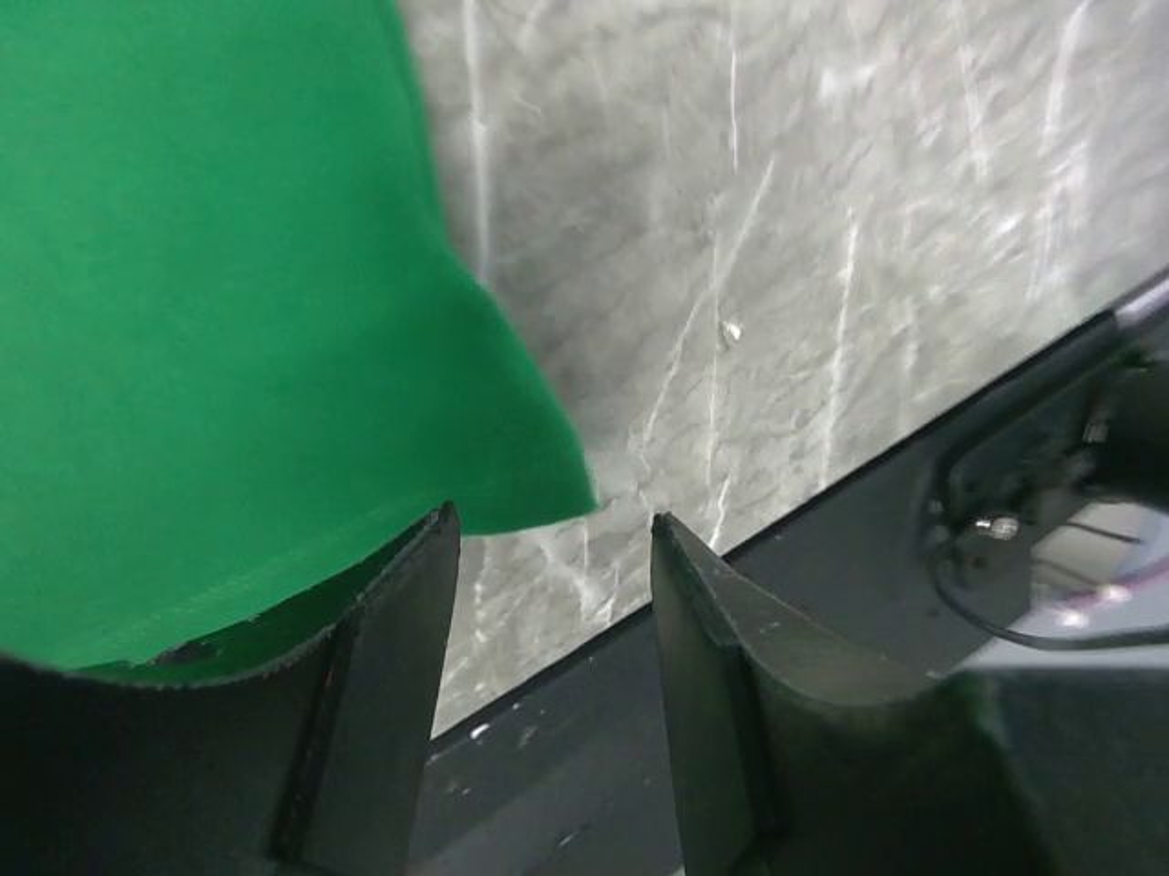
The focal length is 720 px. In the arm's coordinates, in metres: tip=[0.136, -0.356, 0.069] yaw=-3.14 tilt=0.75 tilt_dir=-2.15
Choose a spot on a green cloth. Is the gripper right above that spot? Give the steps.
Green cloth: at (258, 365)
Spot straight below the gripper: (471, 459)
Offset right in the image ≈ -0.050 m
Offset up in the image ≈ 0.029 m
Image right, in the arm's axes = (cos(yaw), sin(yaw)) = (cos(-3.14), sin(-3.14)) = (-1.000, -0.002)
Image up, in the arm's axes = (-sin(yaw), cos(yaw)) = (0.002, -1.000)
Move = offset right · image right + offset up · image up = -0.050 · (-1.000, -0.002) + 0.029 · (0.002, -1.000) = (0.050, -0.029) m
Goal = tip + move = (0.136, -0.356) + (0.050, -0.029) = (0.186, -0.385) m
Distance to move = √(0.050² + (-0.029)²) = 0.058 m
Lined up (within 0.02 m)? 0.058 ≥ 0.02, so no
